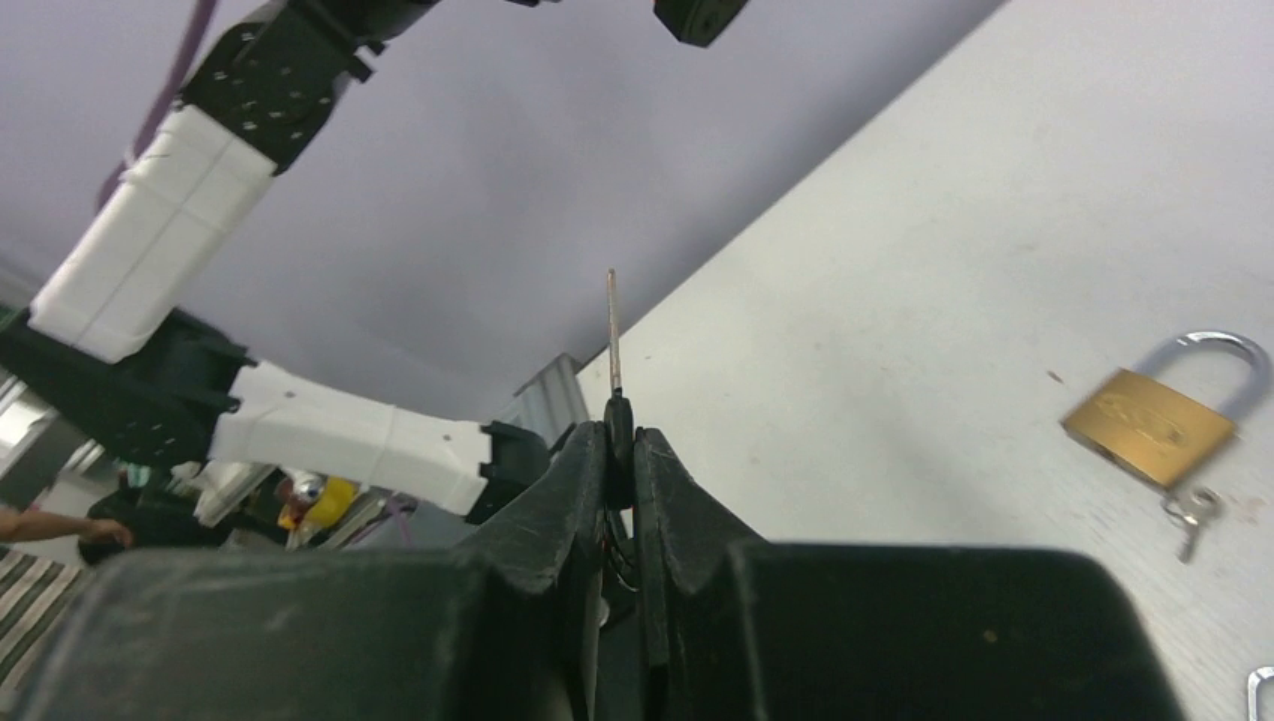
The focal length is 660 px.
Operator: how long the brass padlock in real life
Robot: Estimated 10.8 centimeters.
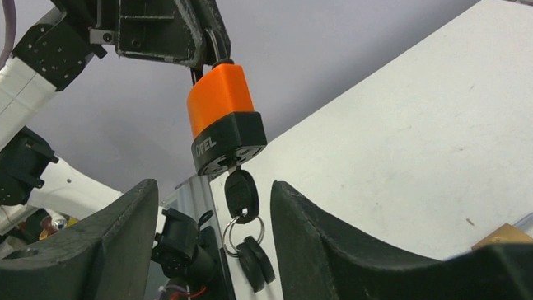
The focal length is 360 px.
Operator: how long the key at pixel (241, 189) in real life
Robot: Estimated 2.4 centimeters.
